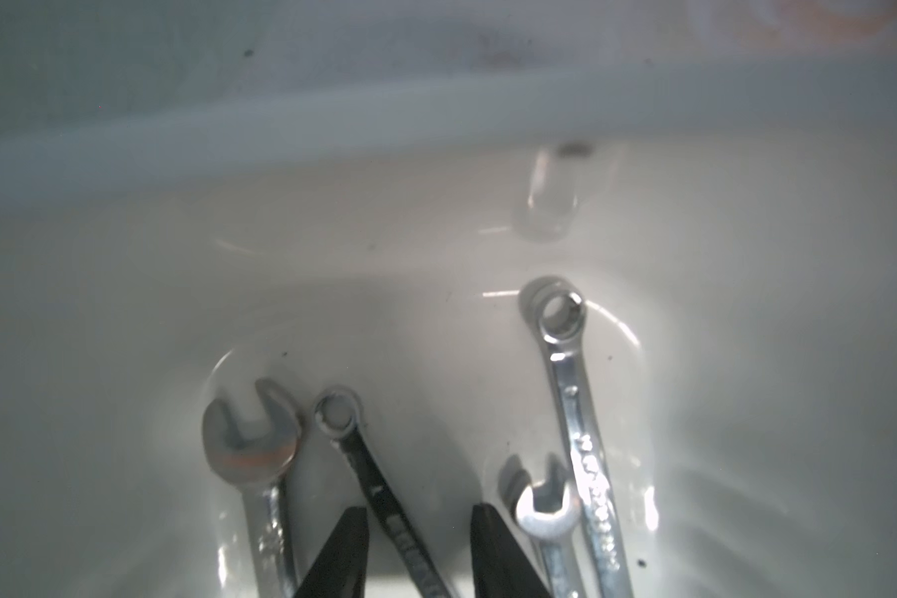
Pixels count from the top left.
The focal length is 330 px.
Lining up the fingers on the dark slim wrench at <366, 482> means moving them 0.015 m to the left and 0.008 m up.
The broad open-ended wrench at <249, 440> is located 0.050 m from the end effector's fingertips.
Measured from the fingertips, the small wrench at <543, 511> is 0.035 m away.
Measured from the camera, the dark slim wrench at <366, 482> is 0.093 m away.
